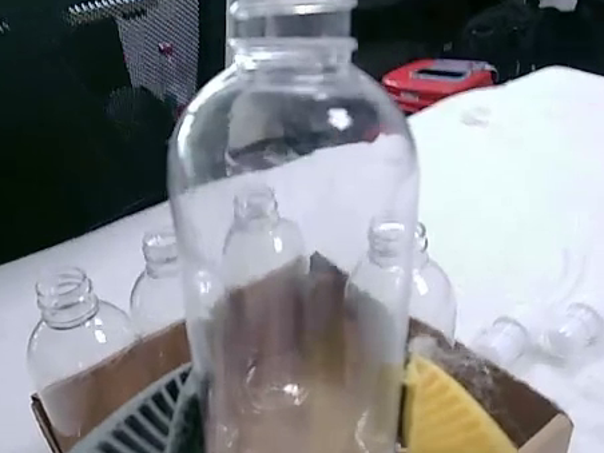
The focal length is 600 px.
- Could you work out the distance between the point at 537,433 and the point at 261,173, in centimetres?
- About 16.1 cm
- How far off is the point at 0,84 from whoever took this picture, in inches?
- About 19.3 in
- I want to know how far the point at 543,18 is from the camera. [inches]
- About 65.3 in
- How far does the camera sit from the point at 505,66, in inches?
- About 68.5 in
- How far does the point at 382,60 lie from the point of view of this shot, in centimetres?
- About 251.5 cm
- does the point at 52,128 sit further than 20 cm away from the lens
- Yes
